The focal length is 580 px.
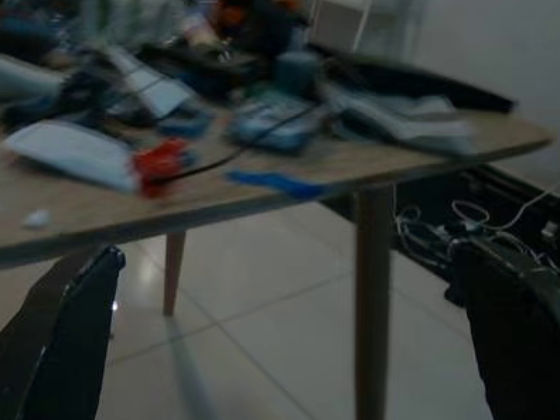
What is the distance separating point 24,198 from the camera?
0.33 meters

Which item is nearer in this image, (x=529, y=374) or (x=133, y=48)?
(x=529, y=374)

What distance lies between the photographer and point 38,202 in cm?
33.1

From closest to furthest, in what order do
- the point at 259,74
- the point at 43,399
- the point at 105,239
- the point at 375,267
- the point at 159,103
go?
1. the point at 43,399
2. the point at 105,239
3. the point at 159,103
4. the point at 259,74
5. the point at 375,267

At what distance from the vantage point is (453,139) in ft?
1.80

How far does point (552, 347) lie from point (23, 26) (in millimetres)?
585

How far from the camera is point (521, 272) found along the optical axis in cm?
9.1

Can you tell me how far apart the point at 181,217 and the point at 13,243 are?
0.335 feet

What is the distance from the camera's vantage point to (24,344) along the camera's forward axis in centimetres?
7.5

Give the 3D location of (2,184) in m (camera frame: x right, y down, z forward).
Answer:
(-0.170, -0.016, 0.340)

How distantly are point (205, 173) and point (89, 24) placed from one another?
0.925 ft

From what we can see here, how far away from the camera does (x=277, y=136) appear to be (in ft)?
1.53

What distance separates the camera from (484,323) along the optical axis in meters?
0.10

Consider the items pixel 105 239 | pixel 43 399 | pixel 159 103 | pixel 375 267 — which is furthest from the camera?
pixel 375 267

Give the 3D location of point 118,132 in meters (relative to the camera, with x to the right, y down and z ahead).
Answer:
(-0.124, -0.060, 0.433)

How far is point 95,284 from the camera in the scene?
0.10 meters

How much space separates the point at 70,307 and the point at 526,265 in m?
0.07

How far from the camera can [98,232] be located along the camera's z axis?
1.058ft

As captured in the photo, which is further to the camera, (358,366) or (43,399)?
(358,366)

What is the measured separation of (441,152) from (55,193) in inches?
14.20

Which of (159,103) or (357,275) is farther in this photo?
(357,275)

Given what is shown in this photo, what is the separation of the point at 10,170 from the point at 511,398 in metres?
0.34

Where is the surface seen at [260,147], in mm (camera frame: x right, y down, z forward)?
(-16, -51, 469)
